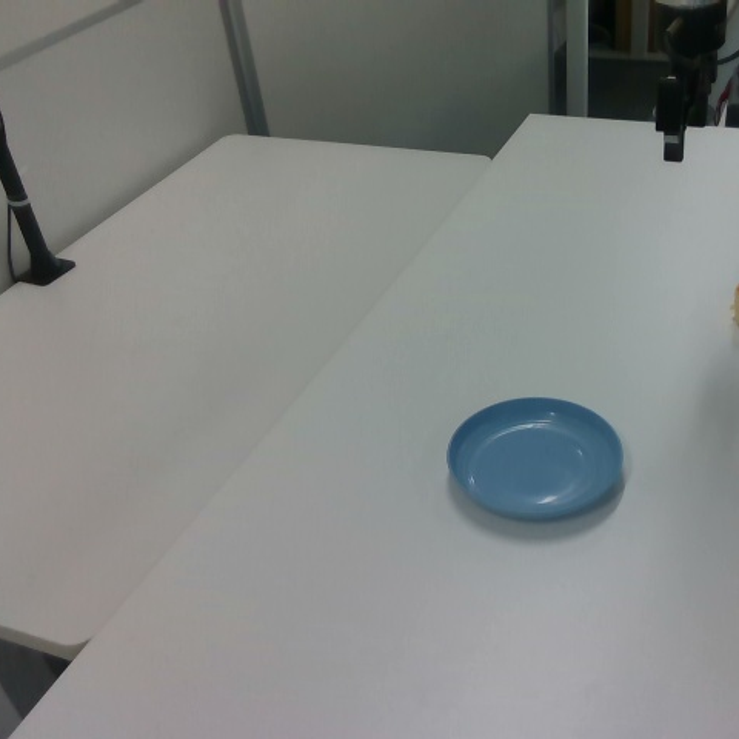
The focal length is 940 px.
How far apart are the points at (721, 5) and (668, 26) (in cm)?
6.0
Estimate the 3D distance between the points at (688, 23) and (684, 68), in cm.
4.7
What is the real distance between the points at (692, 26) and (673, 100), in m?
0.07
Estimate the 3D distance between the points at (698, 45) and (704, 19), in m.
0.03
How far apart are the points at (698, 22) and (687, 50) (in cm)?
3.0
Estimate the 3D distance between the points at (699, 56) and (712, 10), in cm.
4.7
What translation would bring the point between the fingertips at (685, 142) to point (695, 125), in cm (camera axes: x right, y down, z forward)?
1.8, -2.7, 2.9
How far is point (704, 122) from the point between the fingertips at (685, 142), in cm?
4.5
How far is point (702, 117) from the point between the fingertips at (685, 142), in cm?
4.5
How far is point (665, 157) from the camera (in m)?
1.06
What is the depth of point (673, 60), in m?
1.01
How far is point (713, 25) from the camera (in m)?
0.98
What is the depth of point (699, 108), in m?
1.11
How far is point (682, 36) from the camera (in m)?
0.99
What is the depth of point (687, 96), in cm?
103.4
